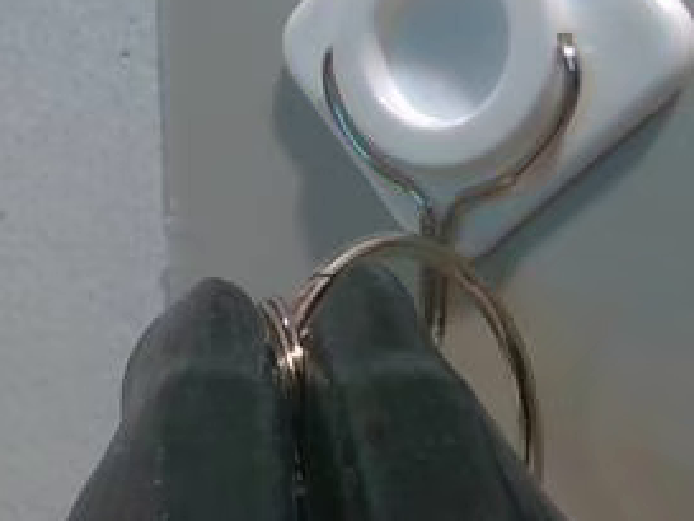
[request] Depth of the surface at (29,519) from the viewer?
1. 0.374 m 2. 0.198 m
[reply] 2. 0.198 m
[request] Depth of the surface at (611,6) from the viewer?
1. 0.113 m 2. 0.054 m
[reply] 1. 0.113 m
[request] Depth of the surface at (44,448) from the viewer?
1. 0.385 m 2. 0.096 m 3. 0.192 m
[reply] 3. 0.192 m
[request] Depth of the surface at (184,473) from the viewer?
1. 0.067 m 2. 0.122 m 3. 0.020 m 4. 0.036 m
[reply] 1. 0.067 m
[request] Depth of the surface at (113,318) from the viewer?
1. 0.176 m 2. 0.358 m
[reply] 1. 0.176 m
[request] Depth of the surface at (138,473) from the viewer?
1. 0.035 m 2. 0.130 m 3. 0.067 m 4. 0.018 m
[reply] 3. 0.067 m
